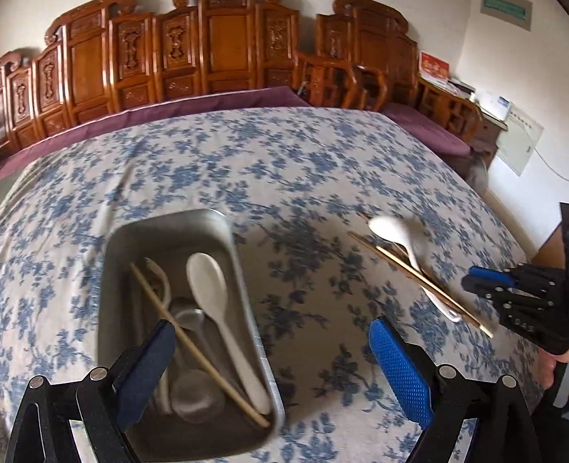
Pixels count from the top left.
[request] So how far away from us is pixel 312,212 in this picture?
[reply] 33.1 cm
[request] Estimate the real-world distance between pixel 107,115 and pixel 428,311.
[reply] 137.1 cm
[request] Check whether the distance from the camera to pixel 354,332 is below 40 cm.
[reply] yes
